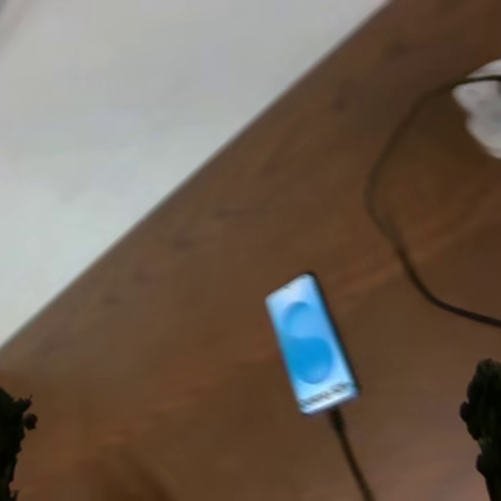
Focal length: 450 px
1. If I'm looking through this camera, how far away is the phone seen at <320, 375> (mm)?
Around 512mm
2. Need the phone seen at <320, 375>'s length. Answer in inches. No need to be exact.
Around 6in
